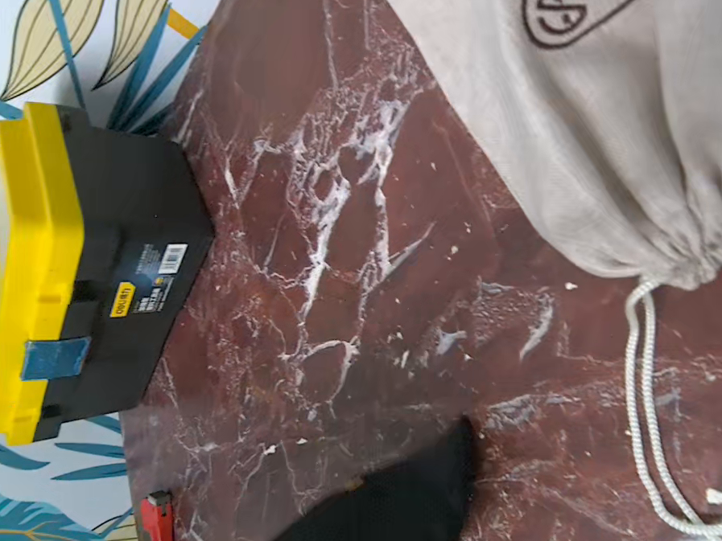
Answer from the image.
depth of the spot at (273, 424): 48cm
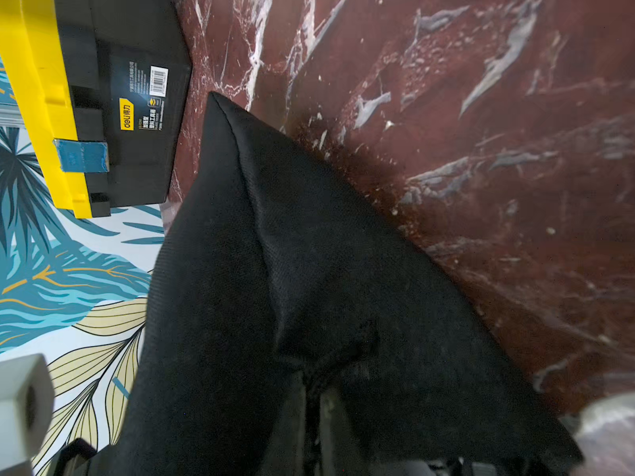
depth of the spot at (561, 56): 9cm
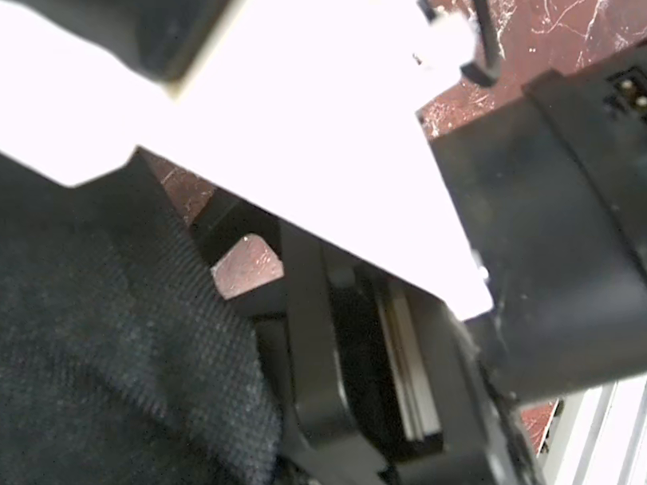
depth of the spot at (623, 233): 9cm
